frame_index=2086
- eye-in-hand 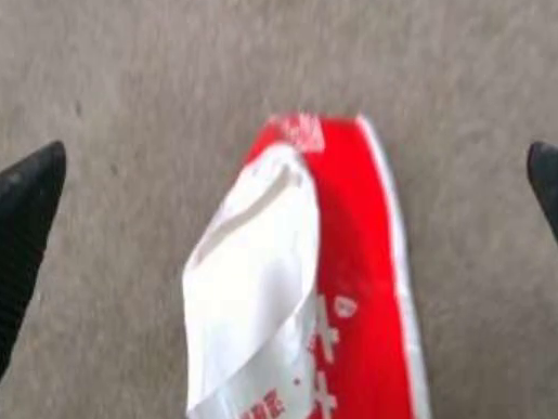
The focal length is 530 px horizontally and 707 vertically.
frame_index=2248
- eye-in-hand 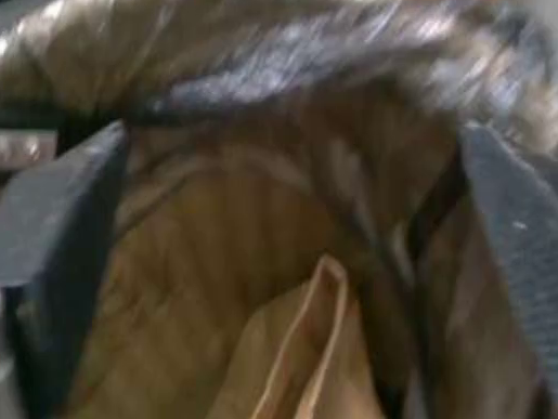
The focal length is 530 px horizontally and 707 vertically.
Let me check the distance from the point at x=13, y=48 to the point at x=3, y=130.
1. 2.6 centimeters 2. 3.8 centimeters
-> 1. 2.6 centimeters
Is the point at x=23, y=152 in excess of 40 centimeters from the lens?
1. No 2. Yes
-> 1. No
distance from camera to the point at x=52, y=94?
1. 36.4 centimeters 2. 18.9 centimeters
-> 2. 18.9 centimeters
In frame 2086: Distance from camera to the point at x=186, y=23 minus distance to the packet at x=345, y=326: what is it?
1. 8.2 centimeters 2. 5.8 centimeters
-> 1. 8.2 centimeters
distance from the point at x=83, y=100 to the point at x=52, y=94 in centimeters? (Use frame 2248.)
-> 1.1 centimeters
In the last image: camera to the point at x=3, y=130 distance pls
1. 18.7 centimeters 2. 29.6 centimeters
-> 1. 18.7 centimeters
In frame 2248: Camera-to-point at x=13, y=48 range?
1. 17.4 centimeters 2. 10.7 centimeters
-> 1. 17.4 centimeters
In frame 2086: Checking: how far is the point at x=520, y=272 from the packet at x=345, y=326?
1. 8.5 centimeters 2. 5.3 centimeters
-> 1. 8.5 centimeters
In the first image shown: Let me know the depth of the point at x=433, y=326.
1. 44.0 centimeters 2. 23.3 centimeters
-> 2. 23.3 centimeters
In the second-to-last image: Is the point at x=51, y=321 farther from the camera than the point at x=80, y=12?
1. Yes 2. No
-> 2. No
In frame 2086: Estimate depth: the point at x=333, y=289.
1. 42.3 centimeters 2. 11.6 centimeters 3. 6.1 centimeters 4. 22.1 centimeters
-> 4. 22.1 centimeters
